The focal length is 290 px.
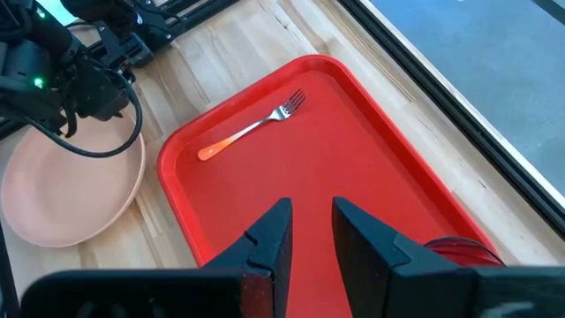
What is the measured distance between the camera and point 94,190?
48.9cm

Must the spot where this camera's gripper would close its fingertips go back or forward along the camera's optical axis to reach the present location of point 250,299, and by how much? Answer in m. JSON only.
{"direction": "back", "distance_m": 0.072}

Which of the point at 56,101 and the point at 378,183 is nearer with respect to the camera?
the point at 56,101

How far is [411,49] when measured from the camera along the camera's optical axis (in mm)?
485

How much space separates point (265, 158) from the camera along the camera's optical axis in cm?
46.6

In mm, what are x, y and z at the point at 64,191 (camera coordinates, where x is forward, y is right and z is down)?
(496, -387, 56)

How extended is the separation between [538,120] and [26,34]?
1669 mm

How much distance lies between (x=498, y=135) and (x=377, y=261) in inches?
18.29

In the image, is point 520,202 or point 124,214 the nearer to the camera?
point 520,202

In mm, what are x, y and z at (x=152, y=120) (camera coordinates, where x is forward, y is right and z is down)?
(517, -244, -69)

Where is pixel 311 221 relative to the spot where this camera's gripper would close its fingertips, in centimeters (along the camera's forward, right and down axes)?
(31.8, 2.4, 7.3)

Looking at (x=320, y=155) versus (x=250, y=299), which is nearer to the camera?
(x=250, y=299)

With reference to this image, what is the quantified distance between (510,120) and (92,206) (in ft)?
5.109

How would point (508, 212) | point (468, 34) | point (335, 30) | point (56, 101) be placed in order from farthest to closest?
point (468, 34), point (335, 30), point (508, 212), point (56, 101)

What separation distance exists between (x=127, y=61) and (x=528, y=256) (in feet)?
2.015

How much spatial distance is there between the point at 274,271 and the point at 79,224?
1.787 ft

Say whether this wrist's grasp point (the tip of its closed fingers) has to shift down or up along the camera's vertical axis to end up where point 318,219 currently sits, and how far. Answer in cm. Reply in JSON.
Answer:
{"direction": "down", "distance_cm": 7.1}

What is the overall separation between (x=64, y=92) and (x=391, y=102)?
46.4 cm

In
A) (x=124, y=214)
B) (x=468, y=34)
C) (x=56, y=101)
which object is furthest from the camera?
(x=468, y=34)

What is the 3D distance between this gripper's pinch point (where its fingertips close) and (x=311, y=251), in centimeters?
32.7

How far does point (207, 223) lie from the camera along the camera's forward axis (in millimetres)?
445

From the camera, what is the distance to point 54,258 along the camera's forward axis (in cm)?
46.0

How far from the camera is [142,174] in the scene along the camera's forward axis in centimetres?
46.9

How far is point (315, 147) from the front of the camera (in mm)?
461

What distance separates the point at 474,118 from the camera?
16.83 inches

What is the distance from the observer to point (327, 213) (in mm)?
427

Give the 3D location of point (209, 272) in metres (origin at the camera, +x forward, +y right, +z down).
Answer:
(0.036, -0.010, 0.014)
